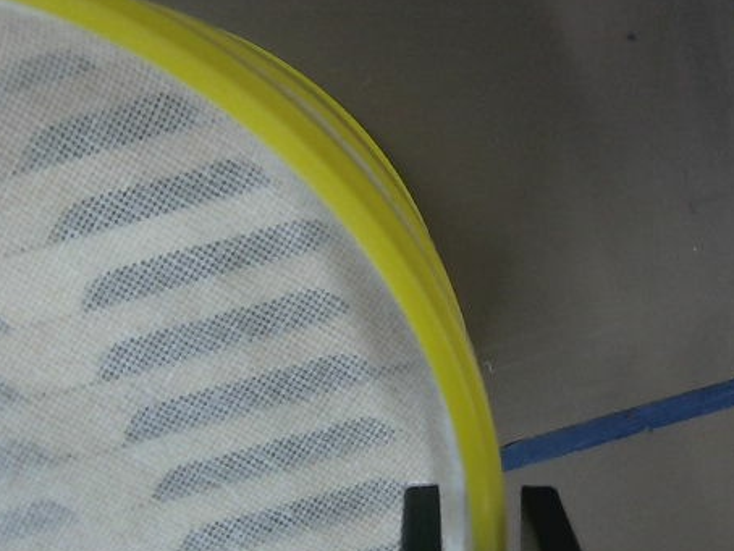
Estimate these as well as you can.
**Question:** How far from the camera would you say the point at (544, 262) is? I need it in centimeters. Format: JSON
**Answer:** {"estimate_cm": 24.7}

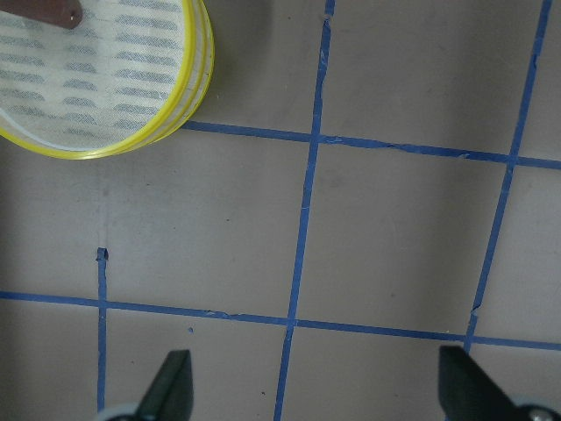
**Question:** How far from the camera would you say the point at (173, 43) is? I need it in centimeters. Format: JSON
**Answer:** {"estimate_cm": 37.3}

